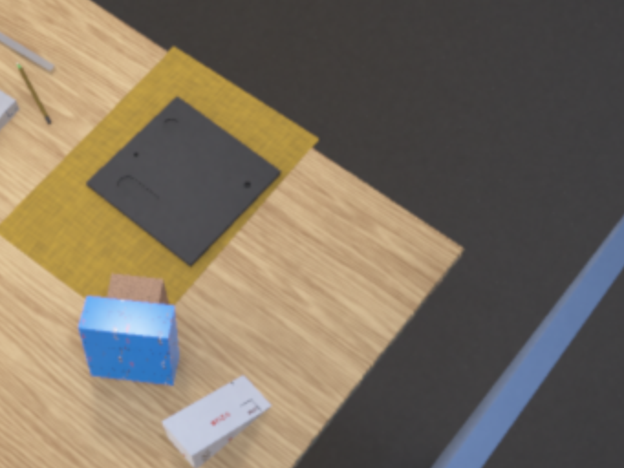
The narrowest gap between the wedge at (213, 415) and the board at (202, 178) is 169 millimetres.
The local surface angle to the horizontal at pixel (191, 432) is 31 degrees.
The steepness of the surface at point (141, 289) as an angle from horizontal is 0 degrees.
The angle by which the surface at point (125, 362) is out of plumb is 12 degrees.
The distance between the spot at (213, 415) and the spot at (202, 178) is 355 millimetres.
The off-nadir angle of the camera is 27 degrees.
